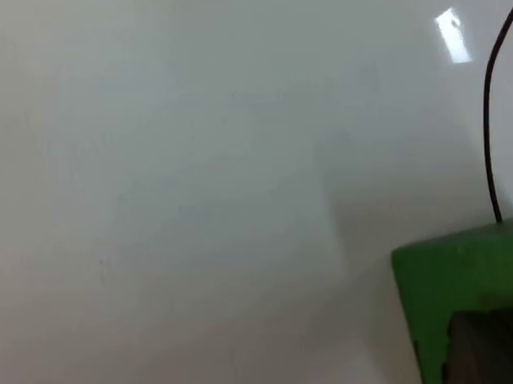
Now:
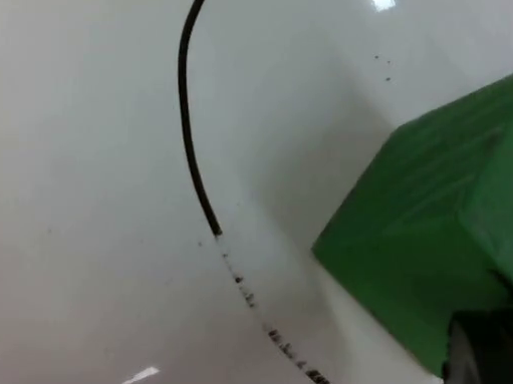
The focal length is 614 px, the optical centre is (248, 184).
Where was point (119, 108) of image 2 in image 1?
[430, 121]
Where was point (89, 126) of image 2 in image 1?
[409, 132]
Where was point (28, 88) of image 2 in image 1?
[370, 93]
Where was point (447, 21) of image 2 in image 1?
out of view
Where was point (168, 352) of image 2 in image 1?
hidden
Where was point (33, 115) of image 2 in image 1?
[372, 116]
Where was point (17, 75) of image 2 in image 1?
[364, 81]
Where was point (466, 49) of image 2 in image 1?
out of view
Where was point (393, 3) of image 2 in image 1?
out of view
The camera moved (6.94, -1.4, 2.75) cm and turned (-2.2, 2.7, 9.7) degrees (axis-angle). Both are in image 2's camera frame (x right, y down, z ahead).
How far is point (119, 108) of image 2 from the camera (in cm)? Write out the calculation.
Match in image 1: (430, 121)
Lens distortion: small
With the camera's turn undone = (430, 121) rotated by (2.2, -2.7, -9.7) degrees = (385, 71)
Disparity in x = 385 - 119 = 266 px
Pixels from centre = 385 - 248 = 137 px
Depth = (focal length * move right - pixels from centre * move ahead) / disparity = (614 * 6.94 - 137 * 2.75) / 266 = (4261.16 - 376.75) / 266 = 3884.41 / 266 = 14.6 cm
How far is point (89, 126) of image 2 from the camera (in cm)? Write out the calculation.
Match in image 1: (409, 132)
Lens distortion: small
With the camera's turn undone = (409, 132) rotated by (2.2, -2.7, -9.7) degrees = (366, 85)
Disparity in x = 366 - 89 = 277 px
Pixels from centre = 366 - 248 = 118 px
Depth = (focal length * move right - pixels from centre * move ahead) / disparity = (614 * 6.94 - 118 * 2.75) / 277 = (4261.16 - 324.5) / 277 = 3936.66 / 277 = 14.2 cm
